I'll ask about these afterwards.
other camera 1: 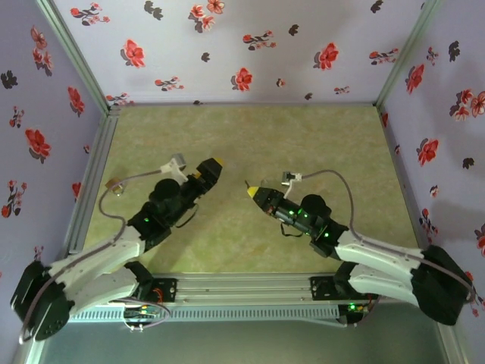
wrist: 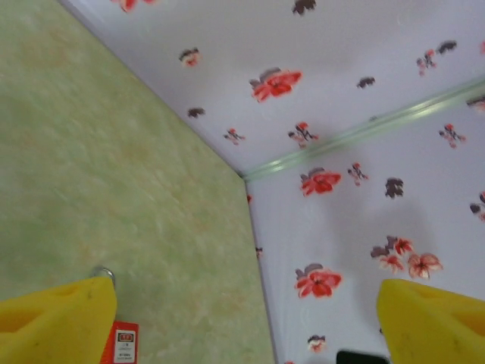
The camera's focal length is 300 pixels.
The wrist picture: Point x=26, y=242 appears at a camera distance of 27.5 centimetres.
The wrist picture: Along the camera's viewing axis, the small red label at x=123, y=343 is 30.8 centimetres out.
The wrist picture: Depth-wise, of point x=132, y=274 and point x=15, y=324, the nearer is point x=15, y=324.
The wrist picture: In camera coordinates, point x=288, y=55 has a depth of 61.6 centimetres.
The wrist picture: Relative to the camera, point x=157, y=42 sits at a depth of 54.5 centimetres.
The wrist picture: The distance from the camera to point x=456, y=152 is 73.2 centimetres.
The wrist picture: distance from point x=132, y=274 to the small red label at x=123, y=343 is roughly 9.0 centimetres
